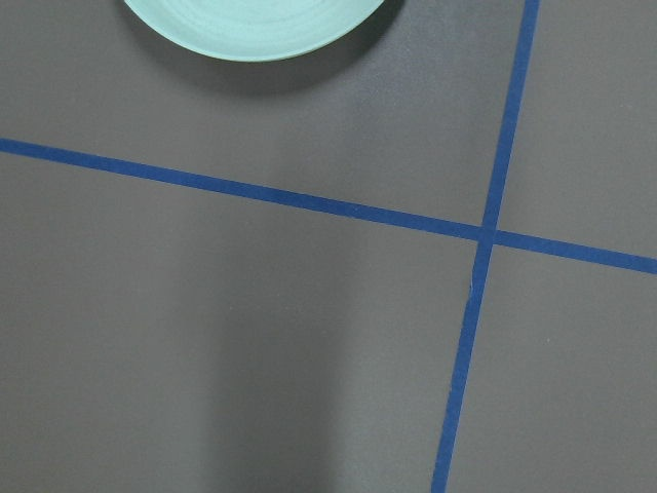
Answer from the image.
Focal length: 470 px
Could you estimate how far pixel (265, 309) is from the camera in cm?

34.0 cm.

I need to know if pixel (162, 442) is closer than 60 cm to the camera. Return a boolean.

True

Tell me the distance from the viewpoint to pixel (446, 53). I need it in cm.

33.2 cm.

